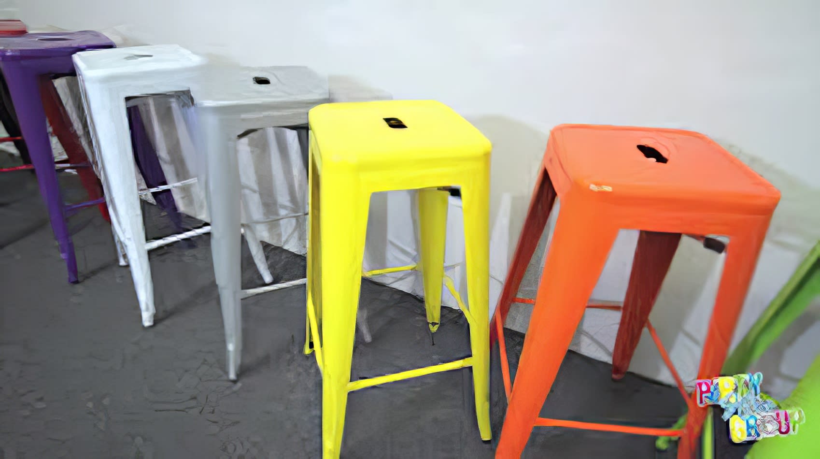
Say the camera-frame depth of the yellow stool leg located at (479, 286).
47.8 in
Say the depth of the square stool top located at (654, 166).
40.2 in
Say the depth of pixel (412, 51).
62.1 in
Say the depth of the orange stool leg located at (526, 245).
53.0 in
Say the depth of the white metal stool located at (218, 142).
49.5 in
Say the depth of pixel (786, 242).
51.9 in
